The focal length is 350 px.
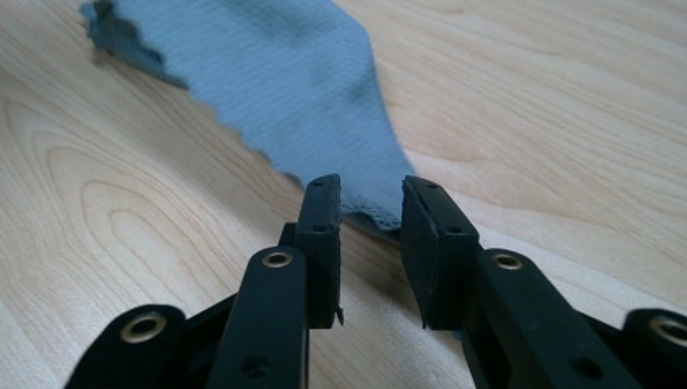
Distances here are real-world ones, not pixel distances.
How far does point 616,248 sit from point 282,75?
0.553 ft

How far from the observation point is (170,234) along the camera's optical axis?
142mm

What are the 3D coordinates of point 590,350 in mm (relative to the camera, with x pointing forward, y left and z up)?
(48, -34, -22)

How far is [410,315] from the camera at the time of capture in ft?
0.418

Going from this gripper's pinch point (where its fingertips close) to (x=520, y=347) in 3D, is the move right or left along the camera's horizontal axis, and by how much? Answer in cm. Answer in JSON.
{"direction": "right", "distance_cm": 1.7}

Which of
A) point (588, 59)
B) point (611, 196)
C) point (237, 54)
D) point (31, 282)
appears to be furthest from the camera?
point (588, 59)

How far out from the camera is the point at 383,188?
0.138 metres

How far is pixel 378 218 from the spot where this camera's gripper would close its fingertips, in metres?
0.020

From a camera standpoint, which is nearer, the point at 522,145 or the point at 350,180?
the point at 350,180

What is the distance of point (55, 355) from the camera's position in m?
0.119

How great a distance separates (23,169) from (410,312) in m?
0.180

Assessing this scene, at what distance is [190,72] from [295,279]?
0.506 feet

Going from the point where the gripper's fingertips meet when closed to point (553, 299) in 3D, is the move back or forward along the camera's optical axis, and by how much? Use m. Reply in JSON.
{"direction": "back", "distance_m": 0.054}

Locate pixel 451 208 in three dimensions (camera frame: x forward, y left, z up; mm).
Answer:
(83, -26, -3)

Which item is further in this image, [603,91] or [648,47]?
[648,47]

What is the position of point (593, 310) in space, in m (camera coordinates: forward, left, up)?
(0.129, -0.093, -0.043)

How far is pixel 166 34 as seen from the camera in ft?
0.587

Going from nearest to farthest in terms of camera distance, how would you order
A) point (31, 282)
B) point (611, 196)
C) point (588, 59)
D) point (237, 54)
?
point (31, 282), point (611, 196), point (237, 54), point (588, 59)

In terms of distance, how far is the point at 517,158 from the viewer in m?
0.165

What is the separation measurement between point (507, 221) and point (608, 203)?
0.157 ft

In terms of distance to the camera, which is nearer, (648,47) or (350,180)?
(350,180)

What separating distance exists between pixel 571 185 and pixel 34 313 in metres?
0.221

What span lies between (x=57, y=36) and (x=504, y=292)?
26.8cm

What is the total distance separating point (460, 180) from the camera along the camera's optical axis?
0.517 feet

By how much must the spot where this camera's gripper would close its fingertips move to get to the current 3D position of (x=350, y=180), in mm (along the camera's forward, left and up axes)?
(25, 6, 12)

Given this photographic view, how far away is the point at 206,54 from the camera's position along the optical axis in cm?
18.0

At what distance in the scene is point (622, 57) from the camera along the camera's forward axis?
0.670 ft
